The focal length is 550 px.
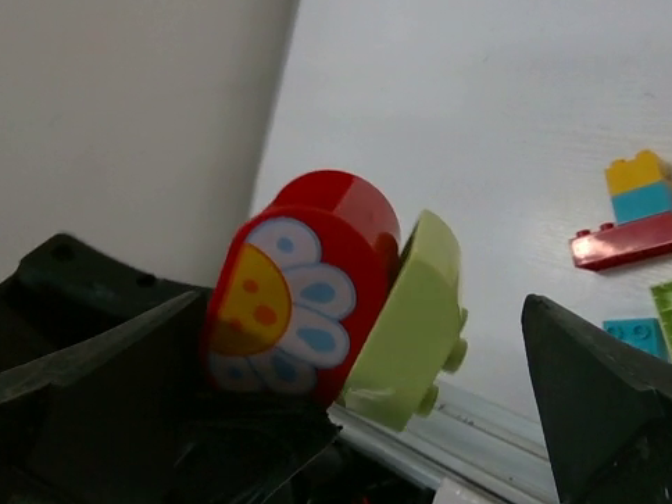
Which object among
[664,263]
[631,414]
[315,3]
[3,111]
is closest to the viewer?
[631,414]

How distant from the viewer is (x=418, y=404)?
0.131 meters

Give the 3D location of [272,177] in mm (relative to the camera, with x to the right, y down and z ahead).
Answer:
(-73, -89, 651)

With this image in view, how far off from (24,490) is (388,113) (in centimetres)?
48.3

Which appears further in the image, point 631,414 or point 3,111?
point 3,111

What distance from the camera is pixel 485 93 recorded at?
443mm

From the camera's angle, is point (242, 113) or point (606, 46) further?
point (242, 113)

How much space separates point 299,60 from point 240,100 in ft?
0.317

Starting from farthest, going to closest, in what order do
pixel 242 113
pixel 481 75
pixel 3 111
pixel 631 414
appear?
pixel 242 113
pixel 3 111
pixel 481 75
pixel 631 414

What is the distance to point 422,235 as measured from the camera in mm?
132

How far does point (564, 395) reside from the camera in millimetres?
113

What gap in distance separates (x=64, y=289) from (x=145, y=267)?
0.476 metres

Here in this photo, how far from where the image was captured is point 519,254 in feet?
1.317

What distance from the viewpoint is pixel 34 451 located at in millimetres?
82

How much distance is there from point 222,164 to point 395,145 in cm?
26.6

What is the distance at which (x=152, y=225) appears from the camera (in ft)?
2.135

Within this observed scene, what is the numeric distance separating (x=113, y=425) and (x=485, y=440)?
0.361 m

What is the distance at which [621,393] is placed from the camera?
8.5 centimetres

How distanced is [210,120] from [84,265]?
0.503 metres

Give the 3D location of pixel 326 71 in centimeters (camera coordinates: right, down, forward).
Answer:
(-0.9, -20.0, 60.1)

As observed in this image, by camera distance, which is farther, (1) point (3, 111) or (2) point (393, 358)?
(1) point (3, 111)

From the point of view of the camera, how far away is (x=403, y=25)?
523mm

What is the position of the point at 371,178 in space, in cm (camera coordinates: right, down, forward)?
(3.5, -7.2, 52.8)
